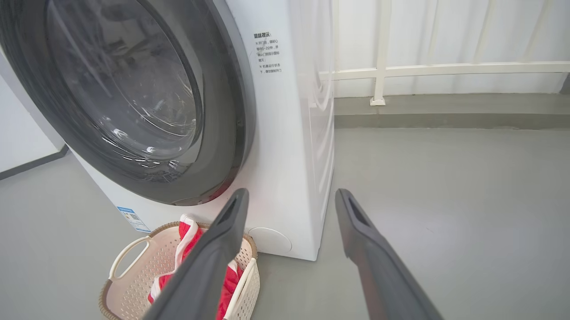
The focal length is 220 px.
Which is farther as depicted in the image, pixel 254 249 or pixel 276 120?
pixel 254 249

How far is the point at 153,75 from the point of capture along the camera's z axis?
403 mm

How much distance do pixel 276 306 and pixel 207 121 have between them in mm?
439

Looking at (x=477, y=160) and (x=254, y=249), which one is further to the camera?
(x=477, y=160)

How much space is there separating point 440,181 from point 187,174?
834 millimetres

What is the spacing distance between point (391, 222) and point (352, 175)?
0.852 ft

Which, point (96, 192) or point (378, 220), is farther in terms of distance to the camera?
point (96, 192)

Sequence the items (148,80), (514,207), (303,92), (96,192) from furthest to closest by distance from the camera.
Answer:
(96,192) → (514,207) → (148,80) → (303,92)

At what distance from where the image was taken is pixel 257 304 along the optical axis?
1.705ft

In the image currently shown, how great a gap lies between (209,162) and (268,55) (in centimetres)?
20.1

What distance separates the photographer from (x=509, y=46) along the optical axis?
91.5cm

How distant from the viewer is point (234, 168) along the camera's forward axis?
1.230 feet

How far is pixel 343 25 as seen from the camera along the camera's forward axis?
1.09 metres

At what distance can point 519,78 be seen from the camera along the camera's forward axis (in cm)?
104.1

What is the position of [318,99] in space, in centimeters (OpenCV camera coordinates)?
(7.0, -16.5, 44.5)

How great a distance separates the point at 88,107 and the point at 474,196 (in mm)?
1095

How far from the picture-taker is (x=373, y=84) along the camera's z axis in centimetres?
123.8

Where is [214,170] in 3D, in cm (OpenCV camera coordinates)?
(-12.5, -1.5, 39.2)

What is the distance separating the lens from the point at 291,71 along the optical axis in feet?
0.95

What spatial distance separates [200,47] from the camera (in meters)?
0.27

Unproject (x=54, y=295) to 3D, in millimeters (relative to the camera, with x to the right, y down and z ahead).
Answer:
(-687, 348, 613)

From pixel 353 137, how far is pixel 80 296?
1.21 m

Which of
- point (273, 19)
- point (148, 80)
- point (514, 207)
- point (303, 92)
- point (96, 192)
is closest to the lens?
point (273, 19)
